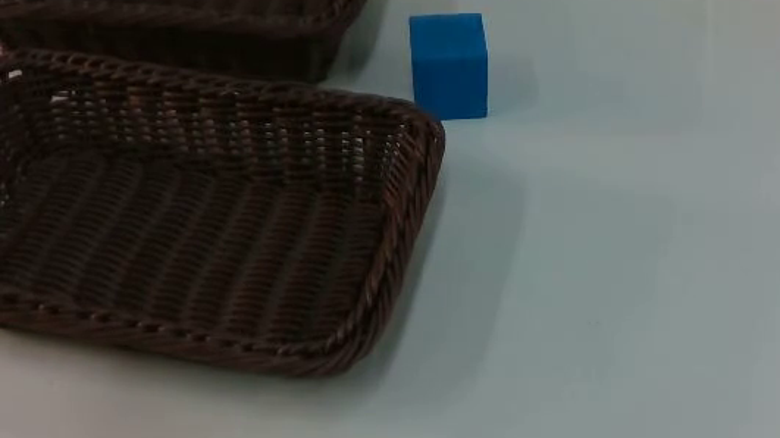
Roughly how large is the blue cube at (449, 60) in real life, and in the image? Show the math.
True size ~ 6.6 cm
Opposite edges: (447, 15), (452, 118)
Size in pixels = sqrt((452 - 447)**2 + (118 - 15)**2) = 103 px
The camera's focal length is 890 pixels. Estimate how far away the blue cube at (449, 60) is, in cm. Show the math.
Depth = focal length * true size / size in pixels = 890 * 6.6 / 103 = 57.0 cm
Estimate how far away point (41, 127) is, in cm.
55.6
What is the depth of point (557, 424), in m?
0.449
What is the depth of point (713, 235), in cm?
53.4
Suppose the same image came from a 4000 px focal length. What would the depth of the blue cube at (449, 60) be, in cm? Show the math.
Depth = focal length * true size / size in pixels = 4000 * 6.6 / 103 = 256.3 cm
